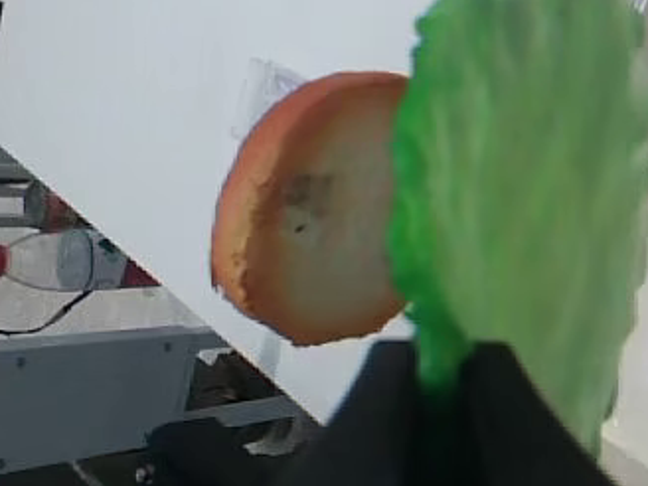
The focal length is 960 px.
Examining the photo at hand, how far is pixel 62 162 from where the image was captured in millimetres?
571

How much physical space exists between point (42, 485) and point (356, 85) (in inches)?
30.31

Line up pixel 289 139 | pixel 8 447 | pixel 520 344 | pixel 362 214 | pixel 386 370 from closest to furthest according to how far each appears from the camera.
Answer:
1. pixel 386 370
2. pixel 520 344
3. pixel 289 139
4. pixel 362 214
5. pixel 8 447

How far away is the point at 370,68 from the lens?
0.387 m

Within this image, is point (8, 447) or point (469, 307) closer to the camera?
point (469, 307)

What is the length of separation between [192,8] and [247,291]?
0.768ft

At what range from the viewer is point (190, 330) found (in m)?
1.046

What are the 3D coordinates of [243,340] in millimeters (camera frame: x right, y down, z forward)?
(-36, 44, 449)

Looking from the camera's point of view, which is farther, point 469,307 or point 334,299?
point 334,299

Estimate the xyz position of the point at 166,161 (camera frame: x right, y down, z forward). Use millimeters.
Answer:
(-78, -41, 494)

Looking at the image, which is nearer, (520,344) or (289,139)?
(520,344)

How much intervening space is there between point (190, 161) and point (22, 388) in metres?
0.518

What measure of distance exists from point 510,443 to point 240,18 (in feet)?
1.260

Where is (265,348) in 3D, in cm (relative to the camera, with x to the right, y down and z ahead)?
(-2.5, 4.7, 43.7)

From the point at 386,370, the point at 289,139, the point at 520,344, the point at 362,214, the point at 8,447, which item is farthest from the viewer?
the point at 8,447

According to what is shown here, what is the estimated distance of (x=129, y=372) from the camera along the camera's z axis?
0.997 m

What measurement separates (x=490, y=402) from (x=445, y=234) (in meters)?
0.027

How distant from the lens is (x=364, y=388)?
0.341 feet

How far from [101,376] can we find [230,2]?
0.598 metres

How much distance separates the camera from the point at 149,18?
506 mm

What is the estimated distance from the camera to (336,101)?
0.936ft

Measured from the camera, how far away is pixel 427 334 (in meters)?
0.115

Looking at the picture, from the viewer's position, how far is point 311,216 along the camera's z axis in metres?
0.291
